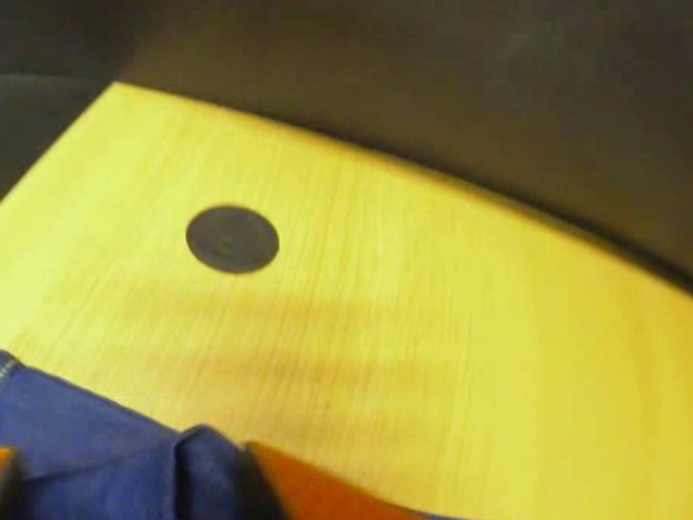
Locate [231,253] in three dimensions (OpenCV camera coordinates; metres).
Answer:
(-0.063, -0.004, 0.269)

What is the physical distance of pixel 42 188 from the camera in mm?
257

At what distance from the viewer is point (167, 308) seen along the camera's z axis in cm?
23.4

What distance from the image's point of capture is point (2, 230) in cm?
22.8

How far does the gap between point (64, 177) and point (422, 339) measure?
241 millimetres

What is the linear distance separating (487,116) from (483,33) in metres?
0.073

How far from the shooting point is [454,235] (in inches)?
13.45

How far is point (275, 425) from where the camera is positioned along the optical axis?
0.214 metres

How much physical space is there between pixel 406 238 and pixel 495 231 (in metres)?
0.081

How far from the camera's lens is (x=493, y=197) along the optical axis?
15.23 inches

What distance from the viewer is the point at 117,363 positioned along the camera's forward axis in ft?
0.671

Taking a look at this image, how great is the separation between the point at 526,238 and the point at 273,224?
198 mm

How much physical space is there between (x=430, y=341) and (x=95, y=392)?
0.178 m

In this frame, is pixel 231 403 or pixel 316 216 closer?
pixel 231 403

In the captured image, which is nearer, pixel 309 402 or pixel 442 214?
pixel 309 402

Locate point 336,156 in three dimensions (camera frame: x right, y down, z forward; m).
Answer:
(-0.004, -0.083, 0.357)

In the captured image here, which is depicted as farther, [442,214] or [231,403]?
[442,214]

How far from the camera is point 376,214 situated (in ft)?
1.077

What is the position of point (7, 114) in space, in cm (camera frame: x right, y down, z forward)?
(-28.6, -15.2, 34.6)

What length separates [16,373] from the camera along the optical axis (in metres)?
0.175

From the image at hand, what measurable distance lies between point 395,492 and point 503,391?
95 millimetres
